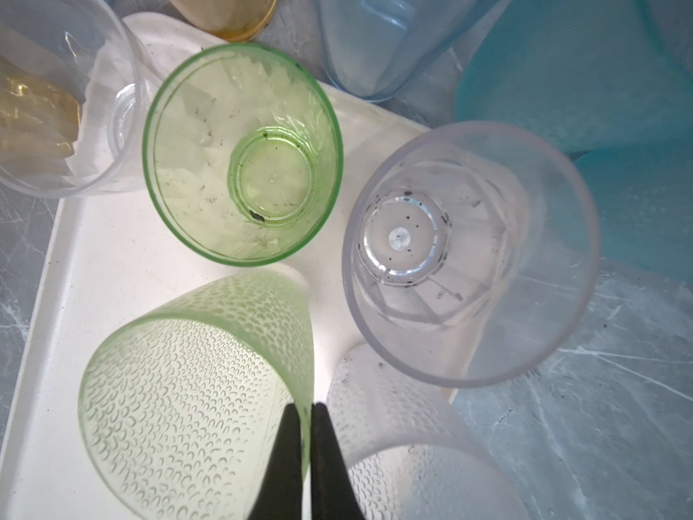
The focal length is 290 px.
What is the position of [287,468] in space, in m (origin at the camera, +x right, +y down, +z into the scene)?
(-0.014, 0.045, 0.068)

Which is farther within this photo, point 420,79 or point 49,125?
point 420,79

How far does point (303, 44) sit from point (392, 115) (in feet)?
0.22

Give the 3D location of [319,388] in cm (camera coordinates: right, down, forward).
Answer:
(-2.0, 8.2, 20.1)

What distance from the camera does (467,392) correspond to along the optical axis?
0.21m

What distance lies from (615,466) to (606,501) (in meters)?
0.03

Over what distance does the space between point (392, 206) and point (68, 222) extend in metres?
0.21

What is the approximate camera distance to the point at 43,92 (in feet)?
0.40

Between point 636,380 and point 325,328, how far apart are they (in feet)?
0.69

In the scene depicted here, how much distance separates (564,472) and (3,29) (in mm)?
386

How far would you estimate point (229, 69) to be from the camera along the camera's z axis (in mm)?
101

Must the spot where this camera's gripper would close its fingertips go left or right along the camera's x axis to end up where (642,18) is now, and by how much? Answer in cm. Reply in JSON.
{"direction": "right", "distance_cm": 8.0}

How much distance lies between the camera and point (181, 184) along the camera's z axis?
0.382 ft

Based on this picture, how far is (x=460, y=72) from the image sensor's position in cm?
18.1

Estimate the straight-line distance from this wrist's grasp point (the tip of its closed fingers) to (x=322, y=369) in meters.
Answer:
0.11

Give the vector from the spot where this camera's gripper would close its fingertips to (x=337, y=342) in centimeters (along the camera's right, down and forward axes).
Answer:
(0.6, 0.4, 10.3)

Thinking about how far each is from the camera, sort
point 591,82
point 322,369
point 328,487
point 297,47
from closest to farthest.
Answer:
1. point 328,487
2. point 591,82
3. point 297,47
4. point 322,369

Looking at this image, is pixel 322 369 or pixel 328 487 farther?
pixel 322 369

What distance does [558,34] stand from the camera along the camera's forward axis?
0.09 m

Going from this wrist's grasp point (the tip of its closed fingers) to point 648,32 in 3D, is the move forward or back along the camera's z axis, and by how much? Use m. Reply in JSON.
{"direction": "back", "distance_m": 0.020}

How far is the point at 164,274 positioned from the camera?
0.18 metres

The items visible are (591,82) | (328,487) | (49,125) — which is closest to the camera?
(328,487)

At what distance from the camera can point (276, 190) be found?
17.7 centimetres

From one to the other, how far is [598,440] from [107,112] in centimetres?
38.1

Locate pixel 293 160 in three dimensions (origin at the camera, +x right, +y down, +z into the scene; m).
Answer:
(-0.034, -0.057, 0.174)

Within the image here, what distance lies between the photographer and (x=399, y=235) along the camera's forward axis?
189mm

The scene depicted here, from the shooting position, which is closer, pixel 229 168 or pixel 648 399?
pixel 229 168
